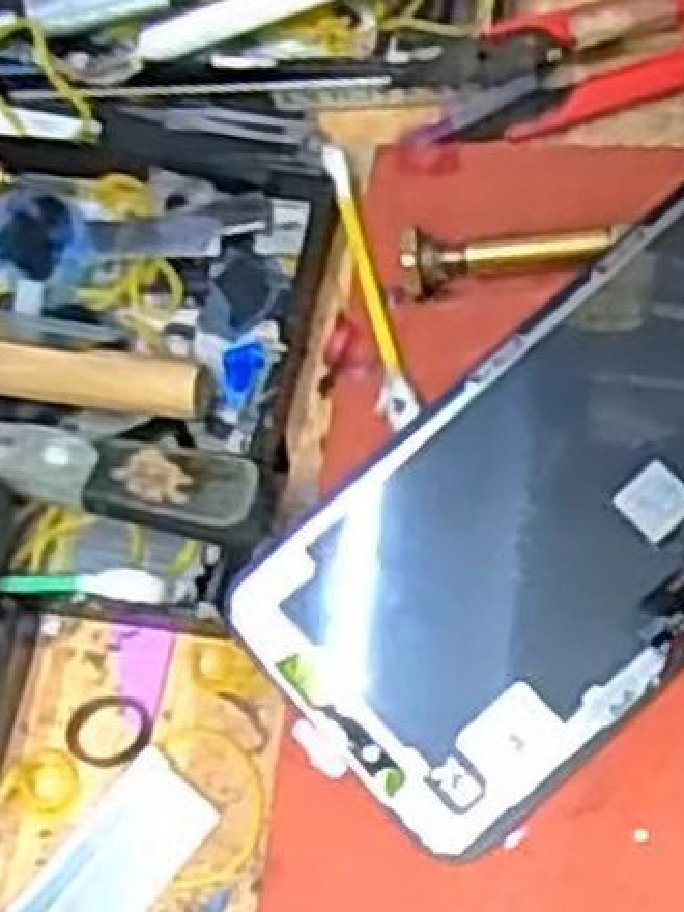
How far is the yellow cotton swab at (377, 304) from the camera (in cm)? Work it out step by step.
Opposite edges: (323, 144), (404, 425)
True size ≈ 5.8 cm
Size in pixels = √((404 − 323)² + (425 − 144)²) = 292 px
Focal length ≈ 1580 px
Distance = focal length × true size ÷ size in pixels = 1580 × 5.8 ÷ 292 = 31.4 cm
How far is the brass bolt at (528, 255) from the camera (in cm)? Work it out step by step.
Opposite edges: (400, 239), (624, 233)
True size ≈ 4.4 cm
Size in pixels = √((624 − 400)² + (239 − 233)²) = 224 px
Distance = focal length × true size ÷ size in pixels = 1580 × 4.4 ÷ 224 = 31.0 cm
